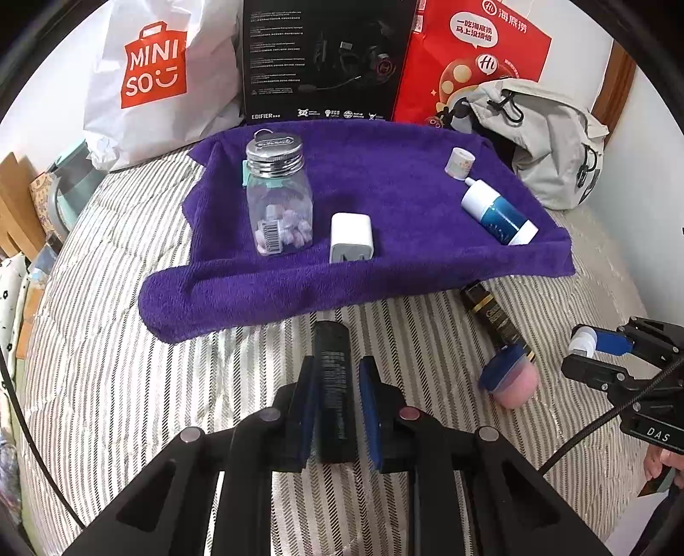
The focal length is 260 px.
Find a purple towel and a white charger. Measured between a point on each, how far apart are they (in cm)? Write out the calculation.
Purple towel: at (383, 170), depth ≈ 25.1 cm
White charger: at (350, 228), depth ≈ 16.5 cm
Difference in the image plane ≈ 9.7 cm
Depth difference = 25.1 - 16.5 = 8.6 cm
Distance = √(difference in the image plane² + depth difference²) = √(9.7² + 8.6²) = 13.0 cm
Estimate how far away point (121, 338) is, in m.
0.14
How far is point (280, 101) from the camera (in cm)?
27.6
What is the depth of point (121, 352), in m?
0.14
